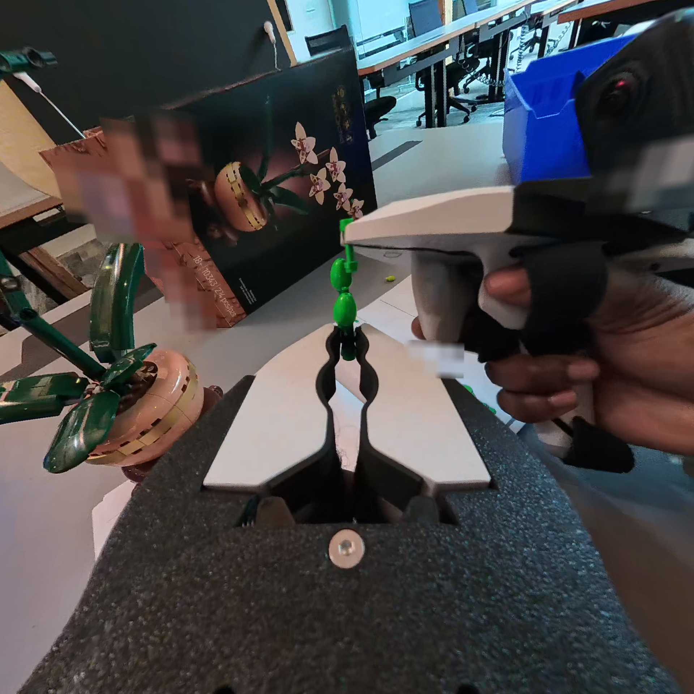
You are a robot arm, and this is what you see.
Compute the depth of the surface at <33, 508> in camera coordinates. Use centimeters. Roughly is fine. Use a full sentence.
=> In camera coordinates, the surface at <33, 508> has a depth of 23 centimeters.
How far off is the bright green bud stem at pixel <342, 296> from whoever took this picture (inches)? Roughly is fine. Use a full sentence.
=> From the viewpoint of this photo, the bright green bud stem at pixel <342, 296> is 5 inches away.
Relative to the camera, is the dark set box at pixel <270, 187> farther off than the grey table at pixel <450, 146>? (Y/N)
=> N
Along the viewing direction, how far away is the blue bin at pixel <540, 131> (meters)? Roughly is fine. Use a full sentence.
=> The distance from the camera to the blue bin at pixel <540, 131> is 0.31 meters.
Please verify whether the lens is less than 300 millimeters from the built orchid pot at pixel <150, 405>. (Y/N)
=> Y
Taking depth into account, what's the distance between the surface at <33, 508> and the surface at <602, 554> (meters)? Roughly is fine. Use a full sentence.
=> The direct distance between the surface at <33, 508> and the surface at <602, 554> works out to 0.38 meters.
